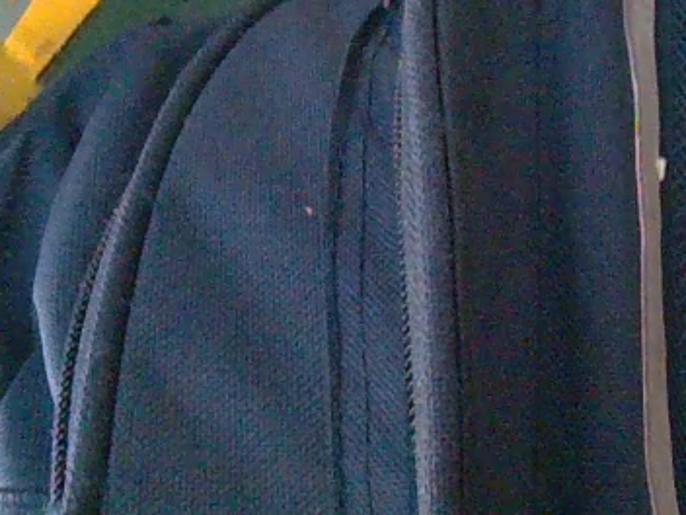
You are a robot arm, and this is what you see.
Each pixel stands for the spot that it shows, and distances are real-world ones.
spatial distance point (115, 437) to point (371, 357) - 40 millimeters
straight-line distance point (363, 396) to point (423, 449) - 24 millimeters
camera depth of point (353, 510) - 106 millimeters
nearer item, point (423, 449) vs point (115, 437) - point (423, 449)
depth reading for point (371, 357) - 111 millimeters
